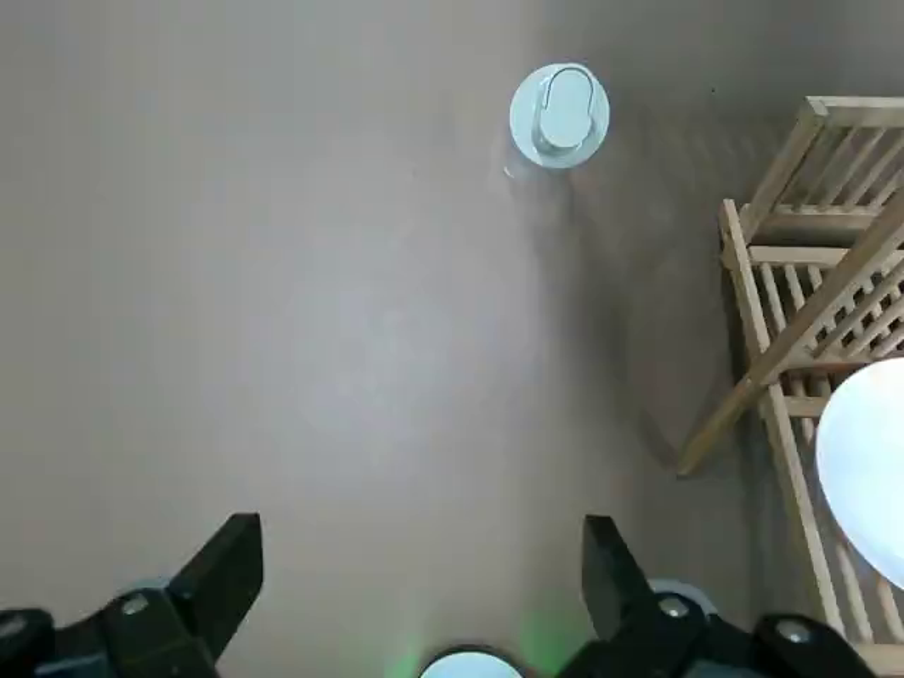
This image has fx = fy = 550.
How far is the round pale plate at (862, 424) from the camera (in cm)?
41.9
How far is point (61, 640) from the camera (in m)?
0.096
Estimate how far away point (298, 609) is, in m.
0.691
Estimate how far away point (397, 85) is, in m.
0.536
